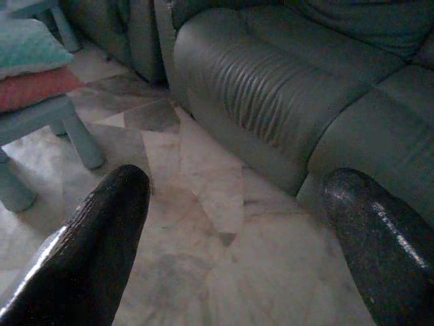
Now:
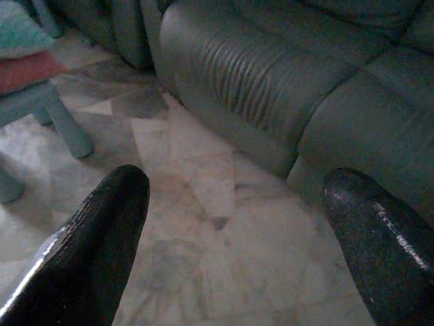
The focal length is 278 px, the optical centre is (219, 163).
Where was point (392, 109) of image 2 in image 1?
[405, 129]
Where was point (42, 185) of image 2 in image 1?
[54, 194]
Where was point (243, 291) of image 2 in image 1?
[250, 311]
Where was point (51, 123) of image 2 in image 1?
[66, 134]
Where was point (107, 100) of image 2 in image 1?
[121, 113]
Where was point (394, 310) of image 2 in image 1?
on the gripper
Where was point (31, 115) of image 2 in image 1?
[47, 127]
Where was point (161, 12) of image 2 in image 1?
[176, 30]
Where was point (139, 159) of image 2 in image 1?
[149, 172]
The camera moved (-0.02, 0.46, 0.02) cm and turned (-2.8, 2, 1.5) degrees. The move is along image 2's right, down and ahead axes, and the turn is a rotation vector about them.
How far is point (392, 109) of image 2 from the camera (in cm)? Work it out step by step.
Same point in image 1: (405, 129)
Lens distortion: small
Corrected for the turn = (405, 129) rotated by (2.8, -2, -1.5) degrees = (391, 111)
Shift in y = 111 - 109 = 2 px, too small to triangulate
Estimated depth: about 60.9 cm
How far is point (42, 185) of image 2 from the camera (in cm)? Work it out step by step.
Same point in image 1: (54, 194)
Lens distortion: small
Corrected for the turn = (54, 194) rotated by (2.8, -2, -1.5) degrees = (42, 185)
Shift in x = 42 - 42 = 0 px, too small to triangulate
Estimated depth: about 96.8 cm
